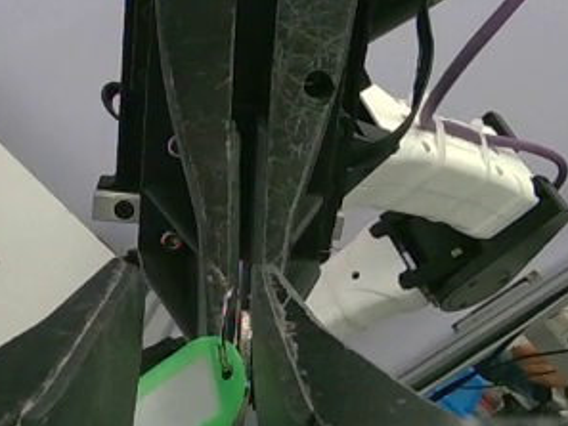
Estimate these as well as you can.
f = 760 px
Of pixel (132, 170) and pixel (446, 383), which sits deeper in the scene?
Answer:
For pixel (132, 170) versus pixel (446, 383), the deeper object is pixel (446, 383).
What depth would a depth sensor at the camera report for pixel (44, 100) in centimeters?
Answer:
The z-distance from the camera to pixel (44, 100) is 87 centimeters.
Which sits closer to the camera, pixel (2, 73) or pixel (138, 151), in this frame?
Answer:
Looking at pixel (2, 73) and pixel (138, 151), what sits nearer the lens is pixel (138, 151).
Tell me the distance from the viewpoint to pixel (268, 310). Answer in centimeters.
Answer:
The distance from the camera to pixel (268, 310) is 11 centimeters.
From this vantage point, how far off is pixel (96, 52) in centimeters?
Answer:
Pixel (96, 52) has a depth from the camera of 83 centimeters.
